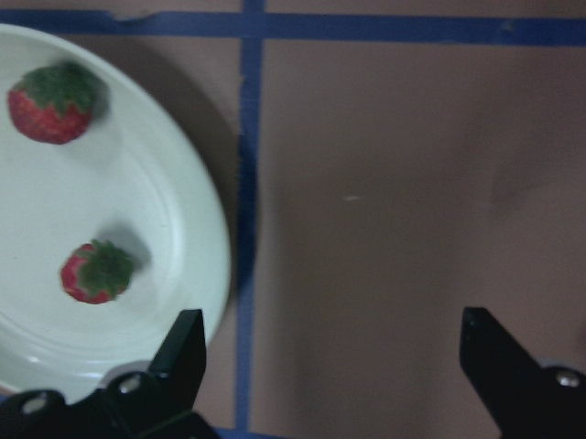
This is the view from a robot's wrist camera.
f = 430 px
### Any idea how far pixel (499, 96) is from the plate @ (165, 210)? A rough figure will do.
15cm

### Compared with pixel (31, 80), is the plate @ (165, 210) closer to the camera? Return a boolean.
False

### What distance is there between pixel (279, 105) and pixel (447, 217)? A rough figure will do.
9cm

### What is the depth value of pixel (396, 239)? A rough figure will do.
20cm

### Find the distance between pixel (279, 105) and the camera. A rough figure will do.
19cm

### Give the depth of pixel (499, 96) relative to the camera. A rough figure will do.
17cm

